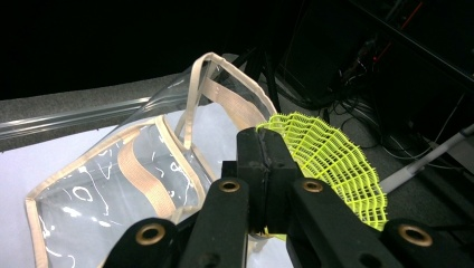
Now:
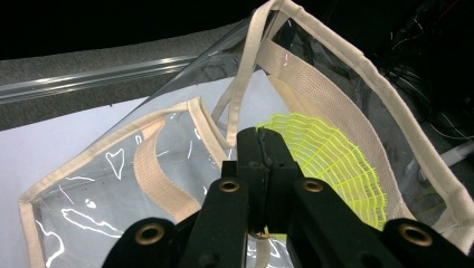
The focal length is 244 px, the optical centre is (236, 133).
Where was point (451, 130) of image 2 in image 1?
[401, 151]
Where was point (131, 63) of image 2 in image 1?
[111, 102]
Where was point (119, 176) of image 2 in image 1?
[103, 181]
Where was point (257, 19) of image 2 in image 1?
[196, 66]
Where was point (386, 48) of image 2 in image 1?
[338, 84]
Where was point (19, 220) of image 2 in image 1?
[24, 214]
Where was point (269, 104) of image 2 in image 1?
[224, 126]
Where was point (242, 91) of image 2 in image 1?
[192, 111]
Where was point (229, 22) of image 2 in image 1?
hidden
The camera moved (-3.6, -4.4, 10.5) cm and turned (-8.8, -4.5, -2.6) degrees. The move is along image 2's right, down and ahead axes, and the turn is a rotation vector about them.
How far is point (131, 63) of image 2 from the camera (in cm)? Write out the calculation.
Match in image 1: (111, 102)
Lens distortion: small
With the camera's turn undone = (111, 102) rotated by (8.8, 4.5, 2.6) degrees = (133, 59)
Shift in y = 59 - 63 = -4 px, too small to triangulate
Depth ~ 118.5 cm
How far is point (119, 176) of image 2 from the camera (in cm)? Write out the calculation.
Match in image 1: (103, 181)
Lens distortion: small
With the camera's turn undone = (103, 181) rotated by (8.8, 4.5, 2.6) degrees = (128, 137)
Shift in y = 137 - 176 = -39 px
Pixels from centre = 137 - 133 = 4 px
Depth = (focal length * move down - pixels from centre * move ahead) / shift = (244 * (-4.4) - 4 * 10.5) / (-39) = (-1073.6 - 42) / (-39) = -1115.6 / (-39) = 28.6 cm
